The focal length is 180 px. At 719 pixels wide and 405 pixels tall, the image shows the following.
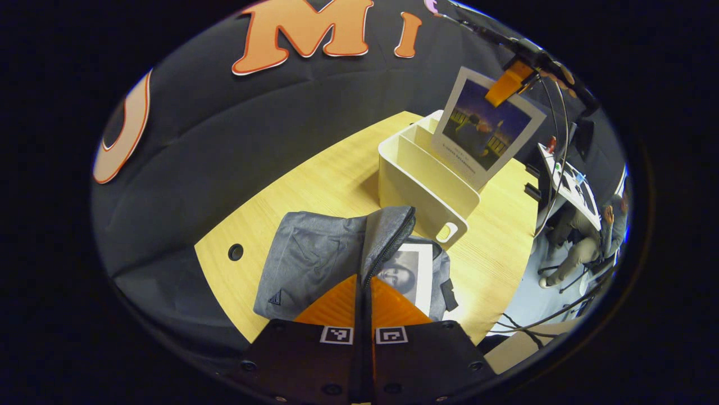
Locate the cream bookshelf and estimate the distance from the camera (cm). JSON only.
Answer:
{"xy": [421, 191], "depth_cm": 32.0}

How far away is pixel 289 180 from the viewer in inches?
21.52

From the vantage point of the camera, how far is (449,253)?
1.286 ft

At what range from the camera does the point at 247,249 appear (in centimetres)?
40.7

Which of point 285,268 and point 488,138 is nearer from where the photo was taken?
point 488,138

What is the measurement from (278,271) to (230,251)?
0.200m

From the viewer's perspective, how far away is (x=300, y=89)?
34.8 cm

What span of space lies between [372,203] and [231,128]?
0.428 m

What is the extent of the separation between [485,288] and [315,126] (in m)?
0.708

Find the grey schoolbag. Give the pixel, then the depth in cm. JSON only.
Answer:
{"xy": [314, 259], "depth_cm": 36.6}

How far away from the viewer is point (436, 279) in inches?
12.59

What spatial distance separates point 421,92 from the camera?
2.329 ft

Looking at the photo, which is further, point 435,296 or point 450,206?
point 450,206

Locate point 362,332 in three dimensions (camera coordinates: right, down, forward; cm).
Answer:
(0.2, 6.9, 6.8)

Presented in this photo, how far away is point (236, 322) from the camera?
0.921ft

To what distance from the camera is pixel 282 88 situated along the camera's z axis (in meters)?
0.311

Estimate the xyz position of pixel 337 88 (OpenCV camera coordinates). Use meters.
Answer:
(-0.065, -0.402, 0.428)

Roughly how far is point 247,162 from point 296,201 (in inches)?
7.57

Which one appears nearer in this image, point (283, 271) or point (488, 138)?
point (488, 138)
